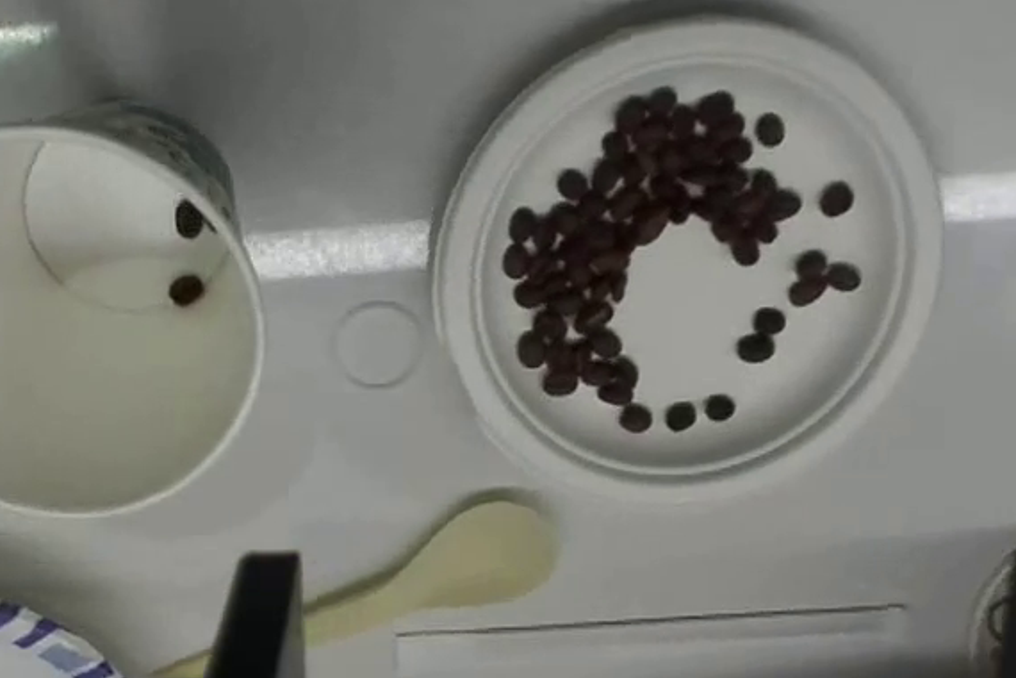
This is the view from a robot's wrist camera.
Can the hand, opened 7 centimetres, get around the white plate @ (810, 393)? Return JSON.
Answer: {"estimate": false}
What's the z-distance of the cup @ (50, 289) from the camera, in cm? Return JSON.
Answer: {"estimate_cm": 37.7}
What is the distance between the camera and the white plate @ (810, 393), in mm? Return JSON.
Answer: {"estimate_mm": 413}
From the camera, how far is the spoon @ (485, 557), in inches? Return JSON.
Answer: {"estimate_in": 16.9}
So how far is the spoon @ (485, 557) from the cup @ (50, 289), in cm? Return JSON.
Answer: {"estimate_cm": 16.1}
